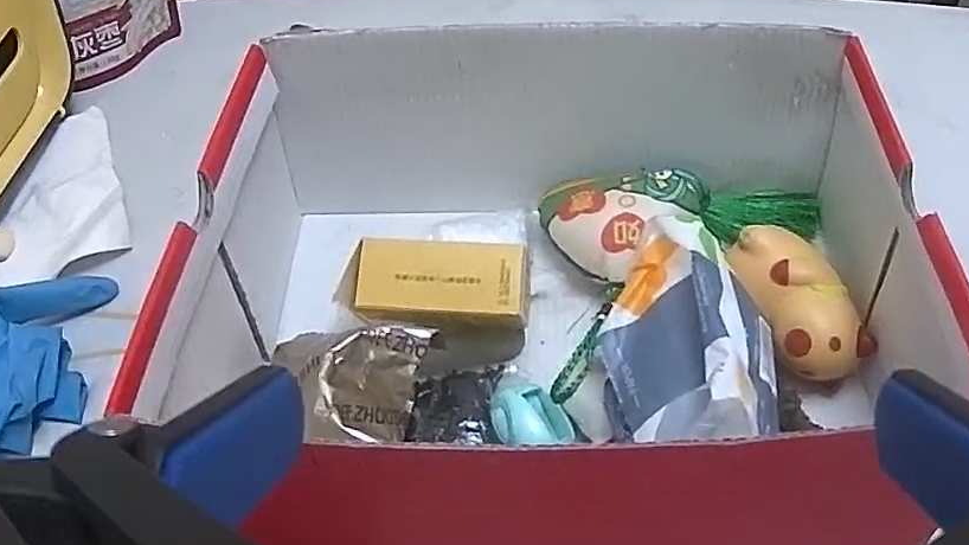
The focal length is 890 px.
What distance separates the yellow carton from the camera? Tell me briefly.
It's 13.9 inches away.
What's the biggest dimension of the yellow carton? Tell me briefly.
My estimate is 2.8 inches.
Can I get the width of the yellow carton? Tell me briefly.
Somewhere near 1.3 inches.
